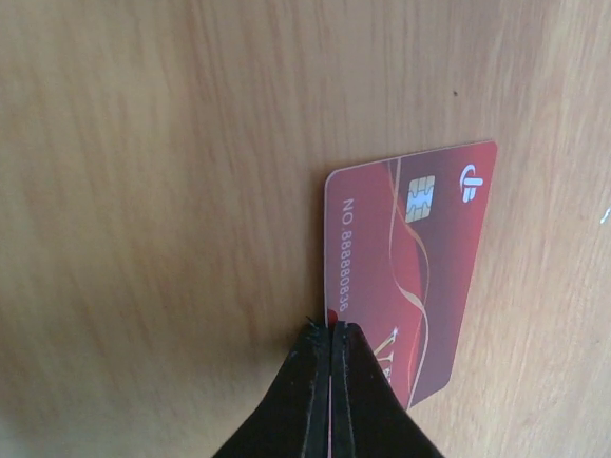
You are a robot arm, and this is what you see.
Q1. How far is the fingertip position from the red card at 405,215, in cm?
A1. about 3.5cm

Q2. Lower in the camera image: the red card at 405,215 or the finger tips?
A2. the finger tips

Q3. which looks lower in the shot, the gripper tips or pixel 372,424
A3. pixel 372,424

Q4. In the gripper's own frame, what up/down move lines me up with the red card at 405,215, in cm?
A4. up: 2.7cm

